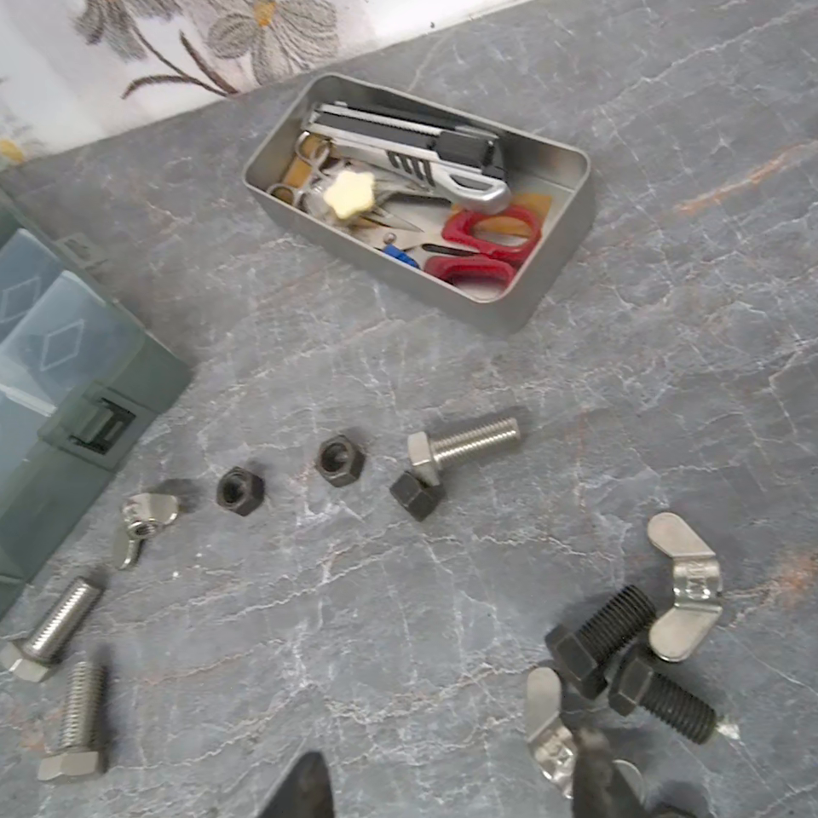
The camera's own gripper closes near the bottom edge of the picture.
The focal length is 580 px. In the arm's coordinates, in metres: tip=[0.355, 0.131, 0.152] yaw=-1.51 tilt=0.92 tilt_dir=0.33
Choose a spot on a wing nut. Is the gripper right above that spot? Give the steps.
Wing nut: pixel (539, 699)
Spot straight below the gripper: (568, 747)
Error right in the picture ≈ -0.008 m
Error up in the picture ≈ 0.017 m
Picture right, in the arm's axes = (cos(yaw), sin(yaw)) = (cos(-1.51), sin(-1.51)) = (0.061, -0.998)
Picture up, in the arm's axes = (-sin(yaw), cos(yaw)) = (0.998, 0.061)
Move = error right · picture right + error up · picture up = -0.008 · (0.061, -0.998) + 0.017 · (0.998, 0.061) = (0.016, 0.009) m
Goal = tip + move = (0.355, 0.131) + (0.016, 0.009) = (0.371, 0.140) m
Length of the move = √(0.016² + 0.009²) = 0.018 m
Lined up (within 0.02 m)? 0.018 < 0.02, so yes
